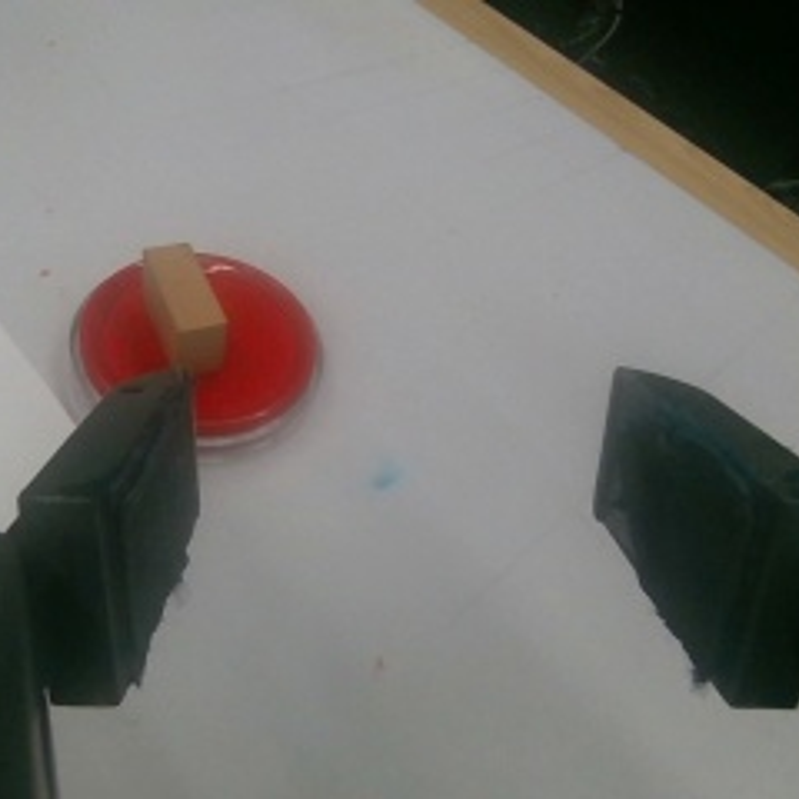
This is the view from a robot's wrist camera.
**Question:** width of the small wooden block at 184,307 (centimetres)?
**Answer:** Roughly 1.9 cm.

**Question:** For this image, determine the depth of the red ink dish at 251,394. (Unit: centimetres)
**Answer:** Close to 22.5 cm.

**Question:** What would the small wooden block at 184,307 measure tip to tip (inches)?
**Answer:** I'd put the small wooden block at 184,307 at 1.6 in.

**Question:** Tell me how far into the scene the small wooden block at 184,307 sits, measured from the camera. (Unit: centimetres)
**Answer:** 21.0 cm or so.

